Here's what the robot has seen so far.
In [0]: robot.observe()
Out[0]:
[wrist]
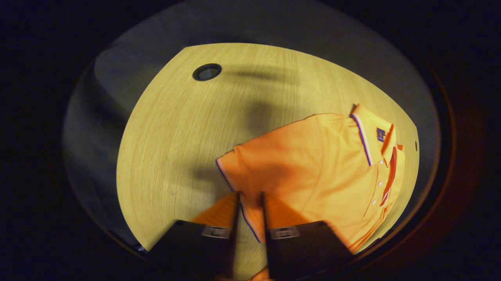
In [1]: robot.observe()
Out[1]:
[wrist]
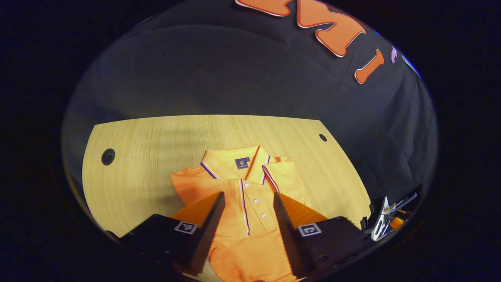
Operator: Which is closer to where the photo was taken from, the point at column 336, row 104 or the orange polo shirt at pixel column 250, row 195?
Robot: the orange polo shirt at pixel column 250, row 195
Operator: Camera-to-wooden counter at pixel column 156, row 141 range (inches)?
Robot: about 11 inches
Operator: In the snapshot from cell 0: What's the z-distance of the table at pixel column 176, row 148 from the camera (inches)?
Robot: about 6 inches
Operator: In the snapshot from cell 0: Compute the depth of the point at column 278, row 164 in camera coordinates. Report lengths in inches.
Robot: about 6 inches
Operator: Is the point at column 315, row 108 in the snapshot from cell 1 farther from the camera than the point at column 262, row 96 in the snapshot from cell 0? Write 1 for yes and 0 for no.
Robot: 1
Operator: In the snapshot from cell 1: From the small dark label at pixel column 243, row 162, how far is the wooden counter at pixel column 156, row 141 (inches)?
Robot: about 10 inches
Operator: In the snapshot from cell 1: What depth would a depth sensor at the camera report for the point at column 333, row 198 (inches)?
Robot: about 13 inches
